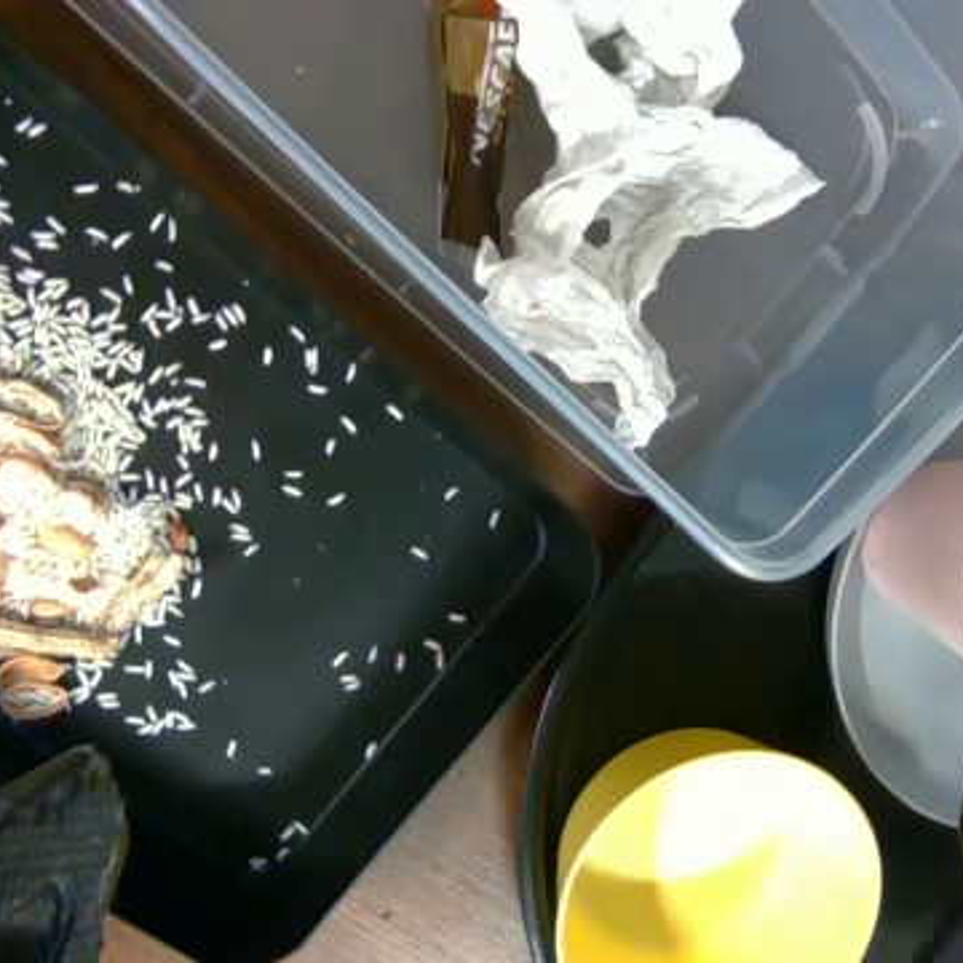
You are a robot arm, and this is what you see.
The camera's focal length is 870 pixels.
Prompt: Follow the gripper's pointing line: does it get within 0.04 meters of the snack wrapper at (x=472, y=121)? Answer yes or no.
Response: No

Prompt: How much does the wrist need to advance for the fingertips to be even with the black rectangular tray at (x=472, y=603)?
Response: ~7.6 inches

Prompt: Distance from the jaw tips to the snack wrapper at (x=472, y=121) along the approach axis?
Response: ~7.9 inches

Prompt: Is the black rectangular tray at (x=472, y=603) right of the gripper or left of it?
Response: Left

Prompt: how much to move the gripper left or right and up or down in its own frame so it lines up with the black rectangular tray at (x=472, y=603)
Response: Left 1.1 inches, down 4.1 inches

